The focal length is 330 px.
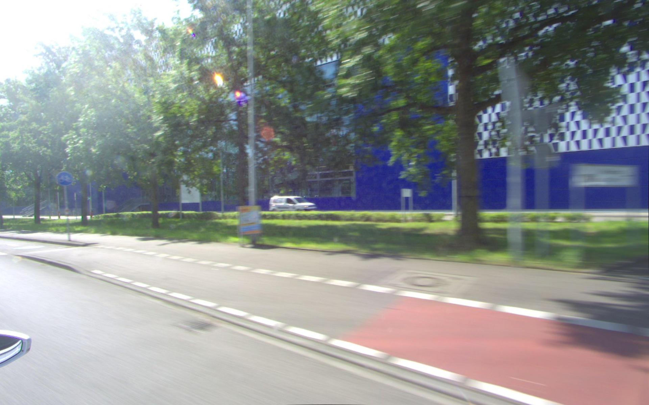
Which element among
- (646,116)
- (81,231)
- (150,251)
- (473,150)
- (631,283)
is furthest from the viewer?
(646,116)

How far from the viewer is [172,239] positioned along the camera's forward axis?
1321cm

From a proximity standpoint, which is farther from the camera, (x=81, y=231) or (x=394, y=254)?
(x=81, y=231)

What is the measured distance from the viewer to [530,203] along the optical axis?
28.6 metres

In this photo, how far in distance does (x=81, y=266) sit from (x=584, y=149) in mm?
32979

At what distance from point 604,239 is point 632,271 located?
22.3ft

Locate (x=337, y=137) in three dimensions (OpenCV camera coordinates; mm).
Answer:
(555, -3131, 15114)

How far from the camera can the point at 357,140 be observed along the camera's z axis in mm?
15452

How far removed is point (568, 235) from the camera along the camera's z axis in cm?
1280

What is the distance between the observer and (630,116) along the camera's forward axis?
82.0 ft

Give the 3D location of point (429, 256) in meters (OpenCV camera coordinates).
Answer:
(2.43, 1.07, 7.71)

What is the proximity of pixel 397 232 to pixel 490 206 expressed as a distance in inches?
739

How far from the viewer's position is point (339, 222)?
20979mm

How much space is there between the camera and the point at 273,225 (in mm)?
20858

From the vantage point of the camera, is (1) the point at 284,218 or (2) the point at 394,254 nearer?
(2) the point at 394,254

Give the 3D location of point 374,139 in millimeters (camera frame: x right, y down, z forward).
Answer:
(2311, -3090, 15499)

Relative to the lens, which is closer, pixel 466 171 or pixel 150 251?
pixel 466 171

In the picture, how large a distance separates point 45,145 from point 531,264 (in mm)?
36768

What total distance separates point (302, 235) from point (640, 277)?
1160cm

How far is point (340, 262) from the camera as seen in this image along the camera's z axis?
7705mm

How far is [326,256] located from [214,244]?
4.69m

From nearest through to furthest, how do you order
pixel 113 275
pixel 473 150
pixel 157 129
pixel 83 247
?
1. pixel 113 275
2. pixel 473 150
3. pixel 83 247
4. pixel 157 129

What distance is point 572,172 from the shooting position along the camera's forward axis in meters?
27.0
